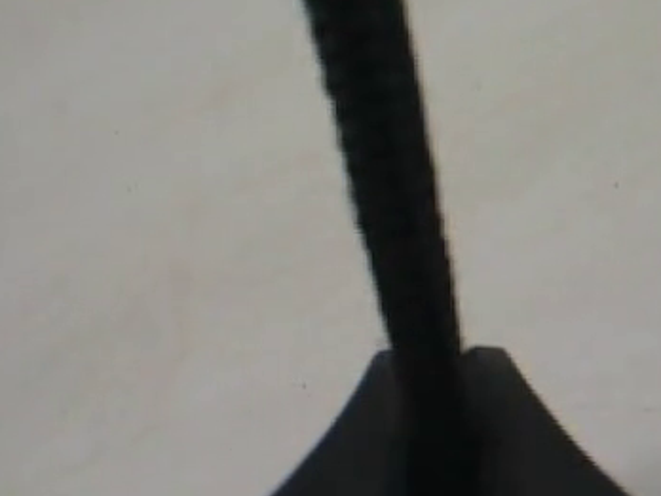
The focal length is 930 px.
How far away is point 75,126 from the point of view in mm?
299

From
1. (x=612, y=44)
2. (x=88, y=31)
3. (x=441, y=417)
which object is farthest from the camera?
(x=88, y=31)

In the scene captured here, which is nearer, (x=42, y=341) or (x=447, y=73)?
(x=447, y=73)

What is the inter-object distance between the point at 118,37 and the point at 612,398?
192 mm

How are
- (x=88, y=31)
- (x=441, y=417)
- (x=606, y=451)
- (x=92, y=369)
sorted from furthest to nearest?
(x=88, y=31), (x=92, y=369), (x=606, y=451), (x=441, y=417)

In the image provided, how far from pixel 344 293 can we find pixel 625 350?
72 millimetres

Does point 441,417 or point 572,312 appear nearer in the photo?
point 441,417

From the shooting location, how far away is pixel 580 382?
0.676 ft

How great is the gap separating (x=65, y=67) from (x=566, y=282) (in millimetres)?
182

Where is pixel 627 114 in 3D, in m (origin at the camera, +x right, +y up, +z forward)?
(0.072, 0.032, 0.220)

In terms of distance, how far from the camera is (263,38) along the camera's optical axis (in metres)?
0.278

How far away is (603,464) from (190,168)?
5.57 inches

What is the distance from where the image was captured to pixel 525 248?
22.1 centimetres

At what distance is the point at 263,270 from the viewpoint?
0.827 ft

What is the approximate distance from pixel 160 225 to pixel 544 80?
115 millimetres

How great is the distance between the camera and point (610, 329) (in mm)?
207

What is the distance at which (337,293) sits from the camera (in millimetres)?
240

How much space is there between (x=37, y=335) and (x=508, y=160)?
0.471 feet

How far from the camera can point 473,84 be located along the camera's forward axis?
9.50 inches

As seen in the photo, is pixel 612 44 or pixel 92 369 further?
pixel 92 369

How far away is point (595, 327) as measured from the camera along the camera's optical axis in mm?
208

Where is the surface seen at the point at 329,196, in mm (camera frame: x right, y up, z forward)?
(0, 14, 250)

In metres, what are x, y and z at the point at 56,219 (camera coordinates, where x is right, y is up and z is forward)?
(-0.082, 0.009, 0.290)
